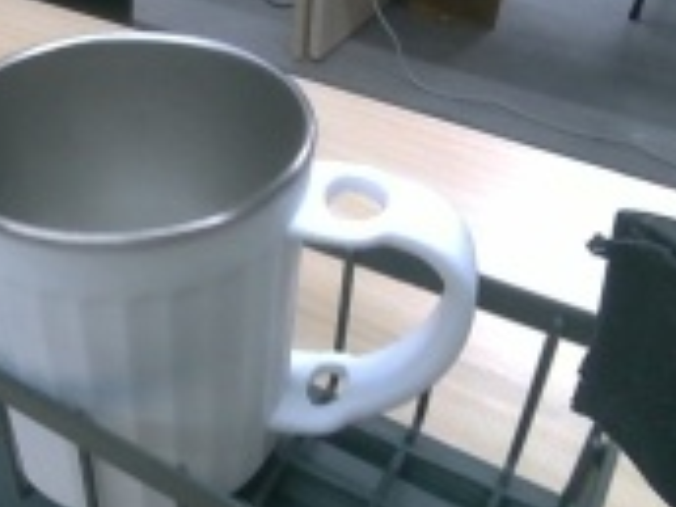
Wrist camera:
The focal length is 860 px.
<question>Any idea how far the mug at x=131, y=253 is from pixel x=406, y=123? Use centimeters. Use a full sentence.</question>
<answer>Measured point to point, the mug at x=131, y=253 and pixel x=406, y=123 are 33.9 cm apart.</answer>
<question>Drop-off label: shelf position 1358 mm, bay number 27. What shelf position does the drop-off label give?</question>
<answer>The label gives a shelf position of 1358 mm.</answer>
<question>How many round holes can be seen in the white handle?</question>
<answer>There are two round holes in the handle.</answer>
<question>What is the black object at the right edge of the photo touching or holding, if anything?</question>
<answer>Nothing that can be seen</answer>
<question>Out of pixel x=281, y=225 and pixel x=567, y=182, which one is the farther away? Use a full sentence.</question>
<answer>As for pixel x=281, y=225 and pixel x=567, y=182, the farther away is pixel x=567, y=182.</answer>
<question>Tell me which of pixel x=5, y=379 and the mug at x=131, y=253 is more distant from the lens. Use a full sentence.</question>
<answer>Comparing the mug at x=131, y=253 and pixel x=5, y=379, the more distant object is pixel x=5, y=379.</answer>
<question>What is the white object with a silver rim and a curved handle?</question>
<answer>A mug</answer>
